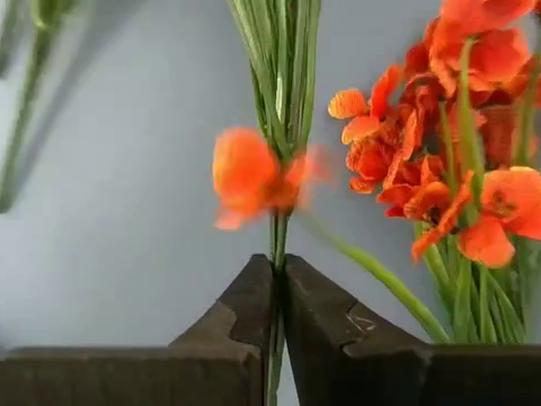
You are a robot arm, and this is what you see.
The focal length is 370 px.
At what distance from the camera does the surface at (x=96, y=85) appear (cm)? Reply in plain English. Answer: The surface at (x=96, y=85) appears at a camera distance of 18.8 centimeters.
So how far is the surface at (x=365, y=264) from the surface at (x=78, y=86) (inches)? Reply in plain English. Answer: The surface at (x=78, y=86) lies at a distance from the surface at (x=365, y=264) of about 7.0 inches.
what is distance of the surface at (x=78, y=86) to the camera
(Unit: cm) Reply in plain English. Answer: In camera coordinates, the surface at (x=78, y=86) has a depth of 19.0 centimeters.
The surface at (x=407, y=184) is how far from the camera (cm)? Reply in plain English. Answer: The distance from the camera to the surface at (x=407, y=184) is 14.7 centimeters.
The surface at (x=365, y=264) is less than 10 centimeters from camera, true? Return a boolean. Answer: false
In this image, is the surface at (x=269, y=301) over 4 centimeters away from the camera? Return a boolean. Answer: true
